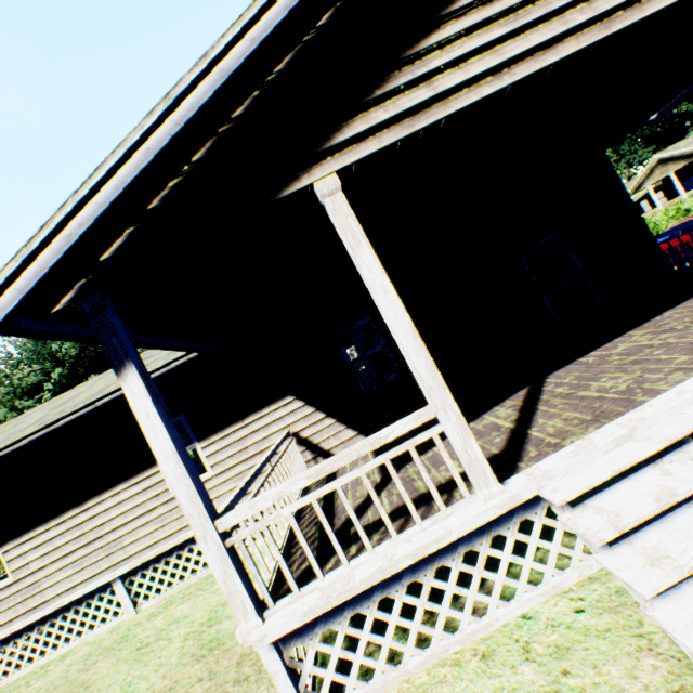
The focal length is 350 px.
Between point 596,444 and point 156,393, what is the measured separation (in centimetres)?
418

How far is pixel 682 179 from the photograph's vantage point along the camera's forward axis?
119ft

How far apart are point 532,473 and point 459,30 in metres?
4.42

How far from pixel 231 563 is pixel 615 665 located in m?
3.07

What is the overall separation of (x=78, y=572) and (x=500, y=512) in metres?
9.62

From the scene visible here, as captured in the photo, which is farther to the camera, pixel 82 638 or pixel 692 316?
pixel 82 638

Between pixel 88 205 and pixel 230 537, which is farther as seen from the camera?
pixel 230 537

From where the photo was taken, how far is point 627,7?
3521 mm

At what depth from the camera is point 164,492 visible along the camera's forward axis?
26.3ft

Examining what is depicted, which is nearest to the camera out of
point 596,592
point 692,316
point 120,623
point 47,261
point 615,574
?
point 615,574

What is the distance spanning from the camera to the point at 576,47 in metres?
3.49

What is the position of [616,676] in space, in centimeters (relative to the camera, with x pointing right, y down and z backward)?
(189, 231, -243)

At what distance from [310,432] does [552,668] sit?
6.02m

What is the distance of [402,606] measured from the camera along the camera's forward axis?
404 centimetres

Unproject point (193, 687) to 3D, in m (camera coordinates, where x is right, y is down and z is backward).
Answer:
(-2.01, 4.46, -4.54)

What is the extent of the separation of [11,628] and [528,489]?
11.3 meters

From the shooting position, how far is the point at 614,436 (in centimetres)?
317

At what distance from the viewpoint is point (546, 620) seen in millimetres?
3043

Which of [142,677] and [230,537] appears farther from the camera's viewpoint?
[142,677]

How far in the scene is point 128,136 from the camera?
8.99 ft

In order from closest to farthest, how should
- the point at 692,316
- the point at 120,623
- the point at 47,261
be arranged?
the point at 47,261 → the point at 692,316 → the point at 120,623

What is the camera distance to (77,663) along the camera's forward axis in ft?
22.9

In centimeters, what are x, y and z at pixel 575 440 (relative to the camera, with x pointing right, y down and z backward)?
(239, 98, -361)
